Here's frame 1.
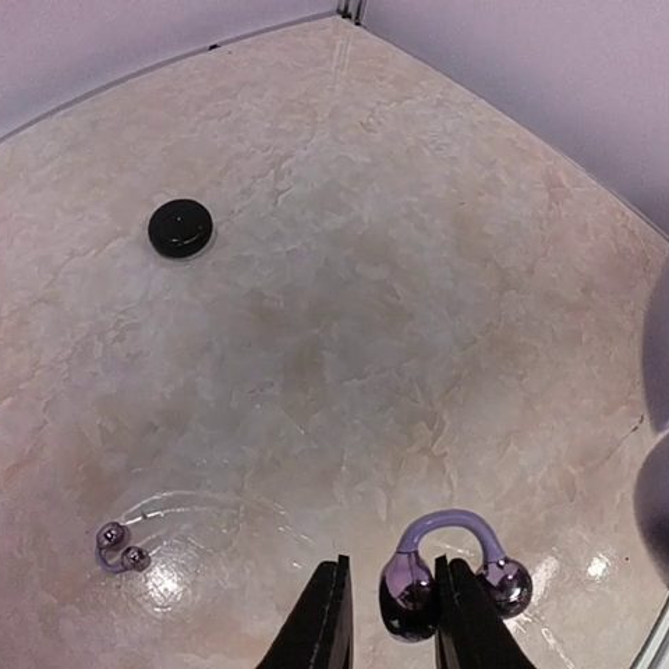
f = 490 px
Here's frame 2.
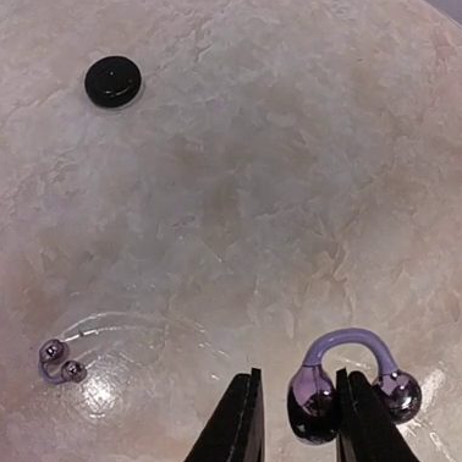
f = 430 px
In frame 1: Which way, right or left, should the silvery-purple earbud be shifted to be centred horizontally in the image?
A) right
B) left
A
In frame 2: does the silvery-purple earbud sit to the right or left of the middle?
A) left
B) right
A
